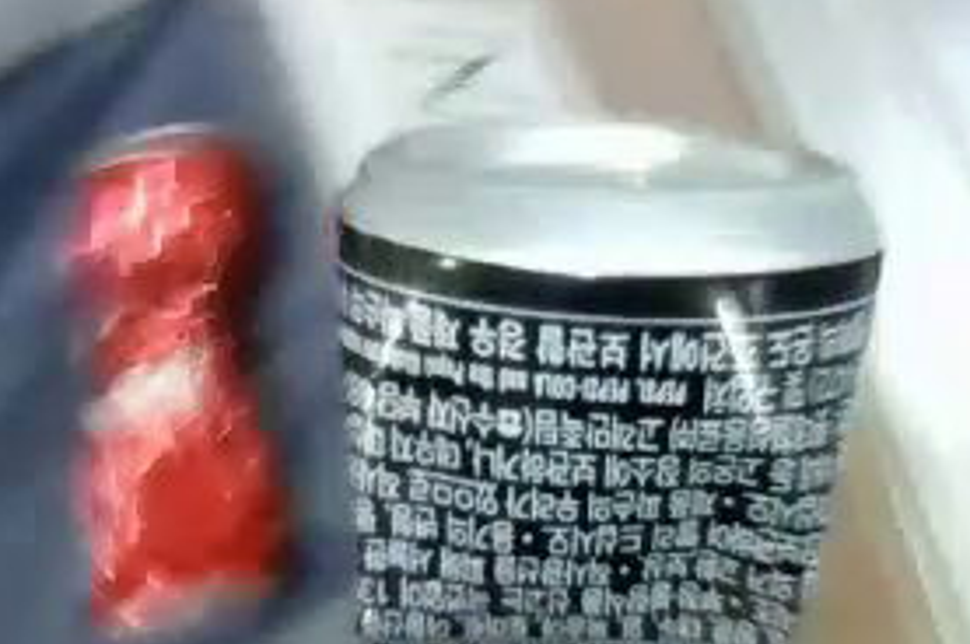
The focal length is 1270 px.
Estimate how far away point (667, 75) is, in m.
0.367
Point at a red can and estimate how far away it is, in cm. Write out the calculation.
Pixel: (183, 509)
Opposite edges: (146, 133), (193, 614)
Apparent span = sqrt((193 - 146)^2 + (614 - 133)^2) = 483 px
Physical span ≈ 14.8 cm
Depth = focal length * physical span / apparent span = 1270 * 14.8 / 483 = 38.9 cm
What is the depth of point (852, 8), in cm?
47.3
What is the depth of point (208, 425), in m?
0.362
